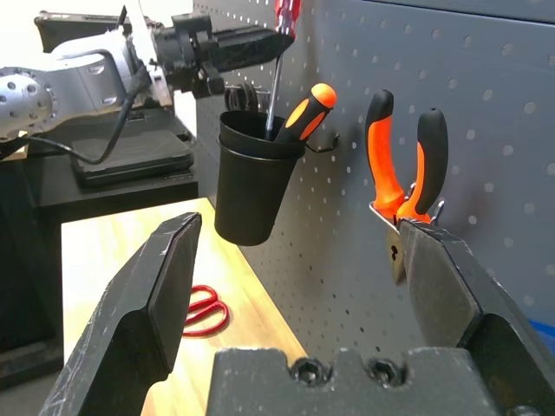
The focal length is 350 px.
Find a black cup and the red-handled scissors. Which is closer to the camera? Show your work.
Black cup: at (253, 181), depth ≈ 30.6 cm
Red-handled scissors: at (209, 305), depth ≈ 52.2 cm
Depths: 30.6 < 52.2
Answer: black cup
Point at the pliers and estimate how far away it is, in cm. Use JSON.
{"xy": [390, 205], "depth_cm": 23.7}
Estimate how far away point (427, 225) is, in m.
0.114
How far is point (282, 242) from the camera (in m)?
0.477
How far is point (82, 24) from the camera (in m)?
1.223
